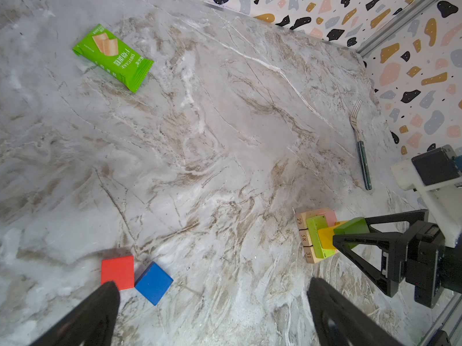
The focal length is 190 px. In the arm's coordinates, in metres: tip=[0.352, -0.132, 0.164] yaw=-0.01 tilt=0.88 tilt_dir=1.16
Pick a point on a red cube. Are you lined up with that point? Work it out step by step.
Red cube: at (117, 268)
Spot straight below the gripper: (159, 271)
Error right in the image ≈ -0.042 m
Error up in the image ≈ 0.004 m
Image right, in the arm's axes = (cos(yaw), sin(yaw)) = (cos(-0.01), sin(-0.01)) = (1.000, -0.010)
Image up, in the arm's axes = (-sin(yaw), cos(yaw)) = (0.010, 1.000)
Move = error right × image right + error up × image up = -0.042 × (1.000, -0.010) + 0.004 × (0.010, 1.000) = (-0.042, 0.004) m
New position = tip + move = (0.352, -0.132) + (-0.042, 0.004) = (0.310, -0.128) m
Length of the move = √((-0.042)² + 0.004²) = 0.042 m
Lined up (within 0.02 m)? 0.042 ≥ 0.02, so no
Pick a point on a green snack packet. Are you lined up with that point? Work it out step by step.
Green snack packet: at (100, 46)
Spot straight below the gripper: (159, 271)
Error right in the image ≈ -0.096 m
Error up in the image ≈ 0.253 m
Image right, in the arm's axes = (cos(yaw), sin(yaw)) = (cos(-0.01), sin(-0.01)) = (1.000, -0.010)
Image up, in the arm's axes = (-sin(yaw), cos(yaw)) = (0.010, 1.000)
Move = error right × image right + error up × image up = -0.096 × (1.000, -0.010) + 0.253 × (0.010, 1.000) = (-0.093, 0.254) m
New position = tip + move = (0.352, -0.132) + (-0.093, 0.254) = (0.259, 0.122) m
Length of the move = √((-0.093)² + 0.254²) = 0.270 m
Lined up (within 0.02 m)? 0.270 ≥ 0.02, so no
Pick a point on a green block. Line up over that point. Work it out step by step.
Green block: at (315, 222)
Spot straight below the gripper: (159, 271)
Error right in the image ≈ 0.240 m
Error up in the image ≈ 0.057 m
Image right, in the arm's axes = (cos(yaw), sin(yaw)) = (cos(-0.01), sin(-0.01)) = (1.000, -0.010)
Image up, in the arm's axes = (-sin(yaw), cos(yaw)) = (0.010, 1.000)
Move = error right × image right + error up × image up = 0.240 × (1.000, -0.010) + 0.057 × (0.010, 1.000) = (0.241, 0.055) m
New position = tip + move = (0.352, -0.132) + (0.241, 0.055) = (0.593, -0.077) m
Length of the move = √(0.241² + 0.055²) = 0.247 m
Lined up before the move (within 0.02 m)? 0.247 ≥ 0.02, so no
